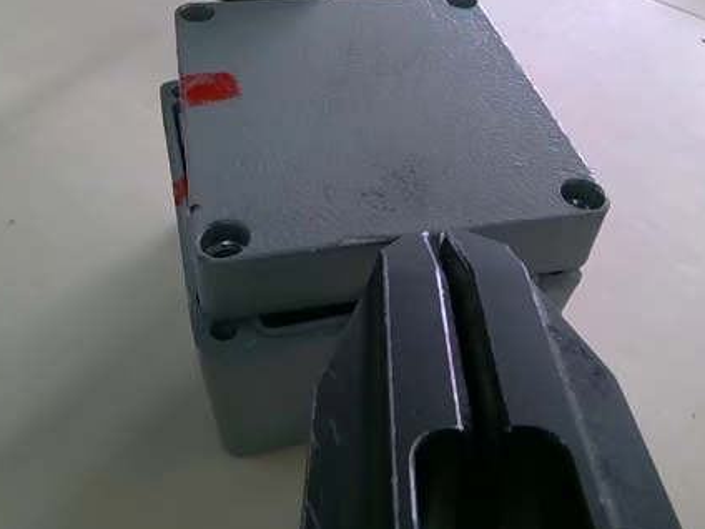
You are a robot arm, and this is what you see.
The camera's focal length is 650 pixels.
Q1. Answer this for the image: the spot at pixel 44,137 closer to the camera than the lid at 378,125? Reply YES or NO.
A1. NO

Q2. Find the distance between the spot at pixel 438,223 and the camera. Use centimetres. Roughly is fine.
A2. Looks like 10 centimetres.

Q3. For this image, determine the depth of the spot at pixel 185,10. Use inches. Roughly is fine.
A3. Approximately 5 inches.

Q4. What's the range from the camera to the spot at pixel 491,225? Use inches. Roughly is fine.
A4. Roughly 4 inches from the viewpoint.

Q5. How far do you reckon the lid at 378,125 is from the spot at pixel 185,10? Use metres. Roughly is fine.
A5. I'd say 0.05 metres.

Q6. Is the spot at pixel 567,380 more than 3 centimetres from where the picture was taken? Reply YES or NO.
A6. YES

